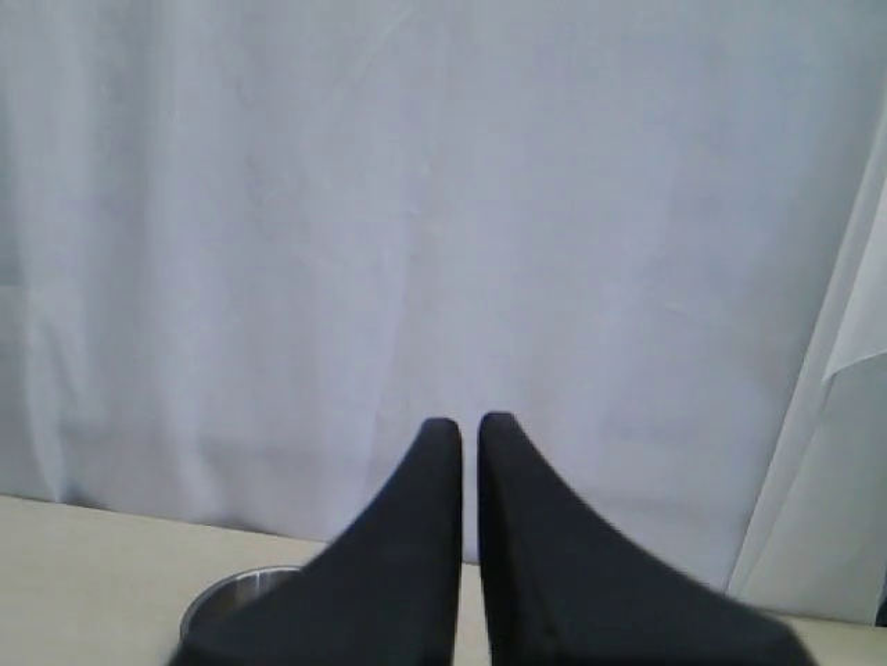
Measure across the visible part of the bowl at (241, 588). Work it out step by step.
Actual size ~ 12.3 cm
Edges: (182, 619), (282, 566)
Size in pixels = sqrt((282 - 182)**2 + (619 - 566)**2) = 113 px
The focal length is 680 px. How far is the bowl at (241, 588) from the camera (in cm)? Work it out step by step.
Distance = focal length * actual size / size in pixels = 680 * 12.3 / 113 = 74.0 cm
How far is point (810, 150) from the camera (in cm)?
72.6
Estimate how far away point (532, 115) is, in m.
0.746
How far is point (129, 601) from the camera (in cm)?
74.8
